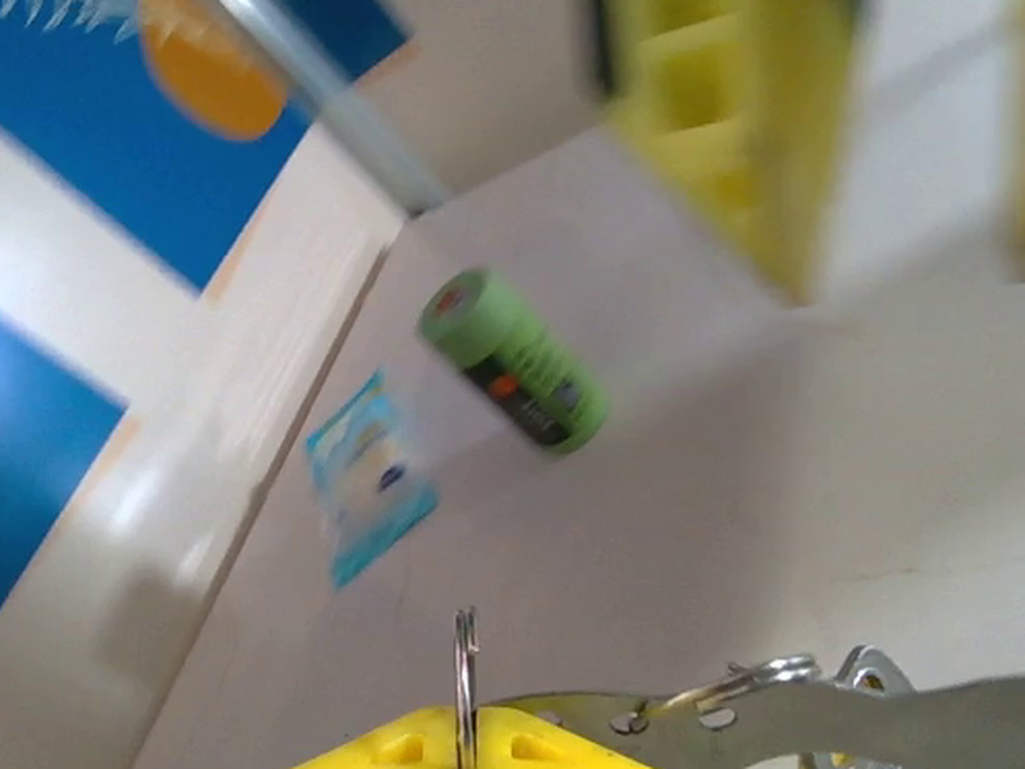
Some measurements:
Operator: How long does the green cylinder seen at (477, 320) measure from end to end in millimeters? Answer in JSON.
Robot: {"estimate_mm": 115}
Operator: Measured side to side, is the green cylinder seen at (477, 320) larger than 70 mm? Answer in JSON.
Robot: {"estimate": false}
